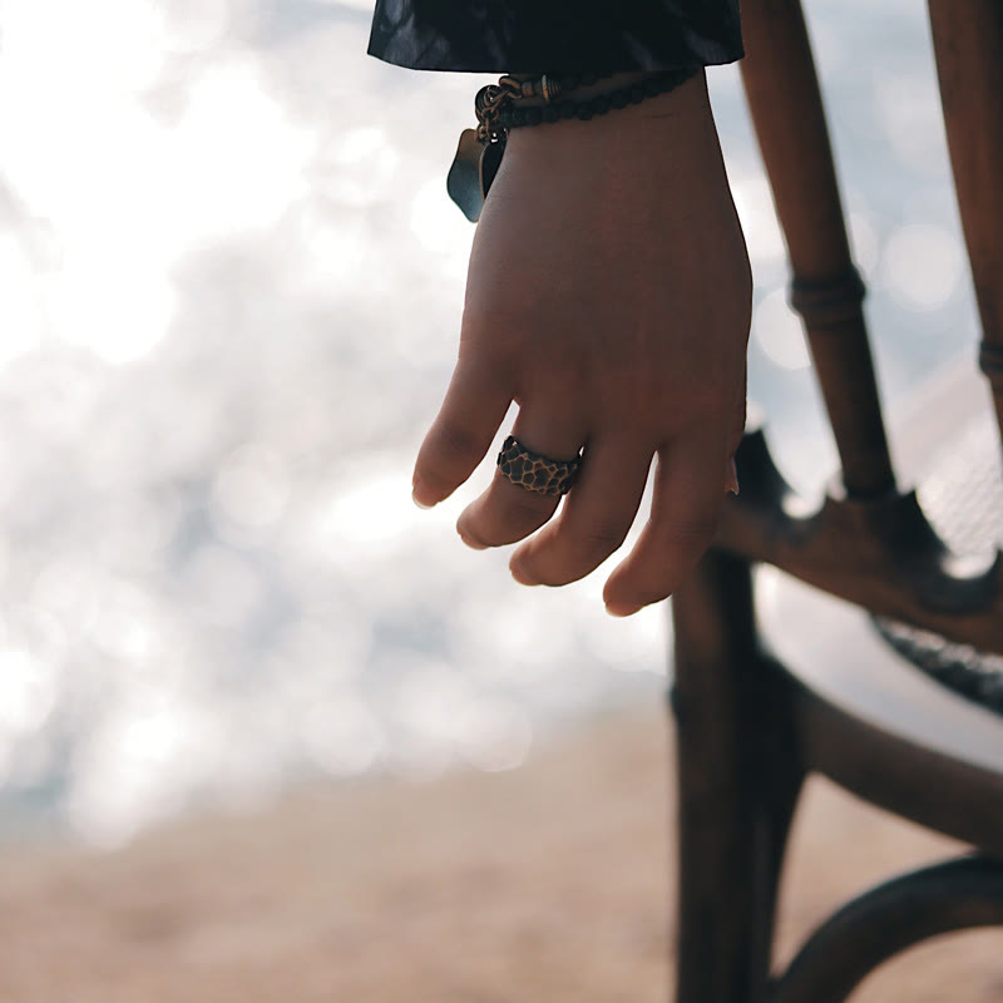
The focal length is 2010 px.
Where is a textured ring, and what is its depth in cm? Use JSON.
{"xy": [537, 469], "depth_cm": 50.4}
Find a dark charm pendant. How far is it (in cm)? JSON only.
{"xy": [473, 173], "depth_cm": 53.5}
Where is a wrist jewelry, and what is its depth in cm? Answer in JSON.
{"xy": [512, 117], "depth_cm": 49.8}
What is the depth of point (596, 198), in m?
0.483
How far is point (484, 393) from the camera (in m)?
0.496
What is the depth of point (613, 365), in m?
0.484
